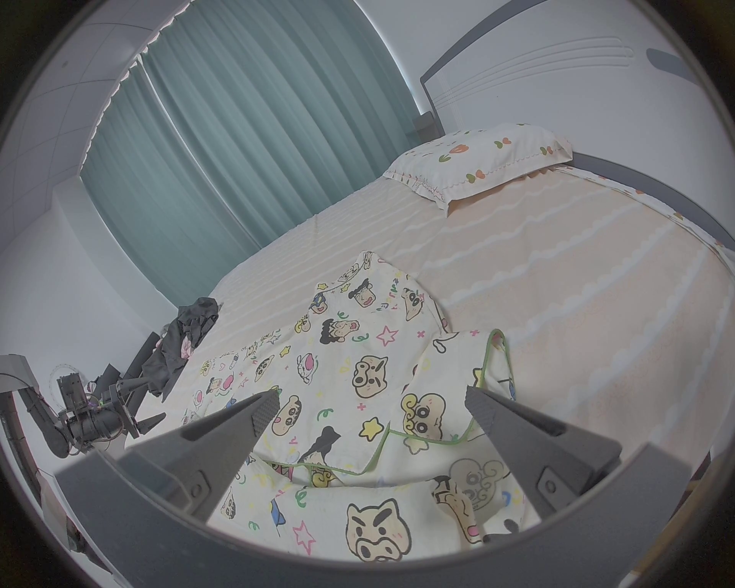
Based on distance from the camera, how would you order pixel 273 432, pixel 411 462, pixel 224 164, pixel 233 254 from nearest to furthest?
pixel 411 462 → pixel 273 432 → pixel 224 164 → pixel 233 254

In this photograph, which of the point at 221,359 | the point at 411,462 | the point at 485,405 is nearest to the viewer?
the point at 485,405

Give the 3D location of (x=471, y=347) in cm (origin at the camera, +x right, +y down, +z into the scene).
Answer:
(8.3, 4.1, 14.5)

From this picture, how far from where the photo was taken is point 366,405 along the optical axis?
0.181 metres

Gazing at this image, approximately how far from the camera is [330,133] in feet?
3.778

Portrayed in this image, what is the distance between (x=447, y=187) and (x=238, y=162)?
1.624m

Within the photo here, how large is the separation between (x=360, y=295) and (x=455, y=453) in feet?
0.790

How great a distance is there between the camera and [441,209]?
0.412 metres

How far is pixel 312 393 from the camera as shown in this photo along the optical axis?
0.734ft

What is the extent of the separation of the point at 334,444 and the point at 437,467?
9.7 centimetres

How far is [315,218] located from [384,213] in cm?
65.0

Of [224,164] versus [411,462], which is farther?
[224,164]

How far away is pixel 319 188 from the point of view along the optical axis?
4.571 feet

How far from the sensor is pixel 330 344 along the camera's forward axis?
270mm

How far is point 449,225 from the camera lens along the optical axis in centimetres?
34.6

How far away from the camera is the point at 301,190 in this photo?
138.2cm

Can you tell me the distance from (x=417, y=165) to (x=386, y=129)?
102.0cm

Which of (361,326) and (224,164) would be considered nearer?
(361,326)

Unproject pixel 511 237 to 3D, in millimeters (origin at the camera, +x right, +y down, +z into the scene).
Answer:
(216, -86, 249)

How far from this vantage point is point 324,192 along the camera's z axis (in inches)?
55.73

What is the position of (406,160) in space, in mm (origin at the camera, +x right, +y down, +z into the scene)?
(156, -535, 687)

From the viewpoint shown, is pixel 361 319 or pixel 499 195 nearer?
pixel 361 319

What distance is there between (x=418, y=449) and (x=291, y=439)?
0.149 metres
